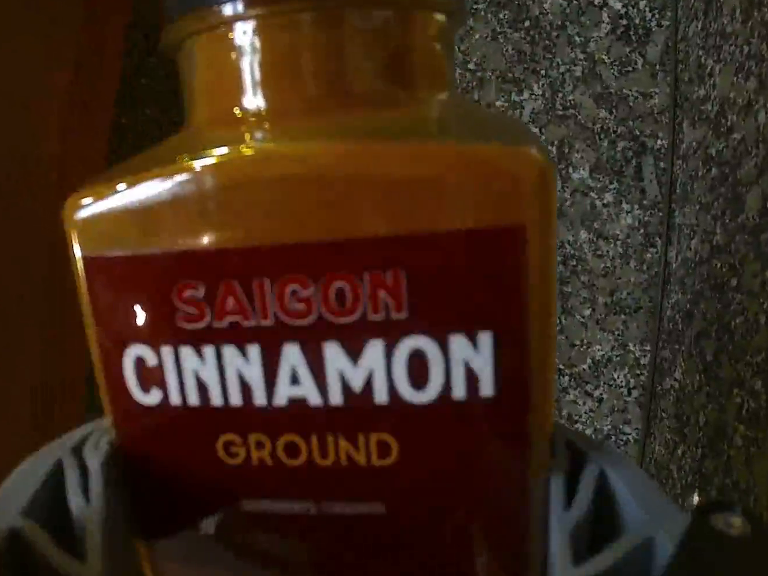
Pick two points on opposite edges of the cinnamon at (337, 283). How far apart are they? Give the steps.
True size ≈ 7.4 cm
Edges: (80, 291), (554, 278)
Size in pixels = √((554 − 80)² + (291 − 278)²) = 474 px
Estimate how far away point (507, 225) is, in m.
0.077
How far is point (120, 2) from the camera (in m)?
0.471
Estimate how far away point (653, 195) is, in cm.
39.3
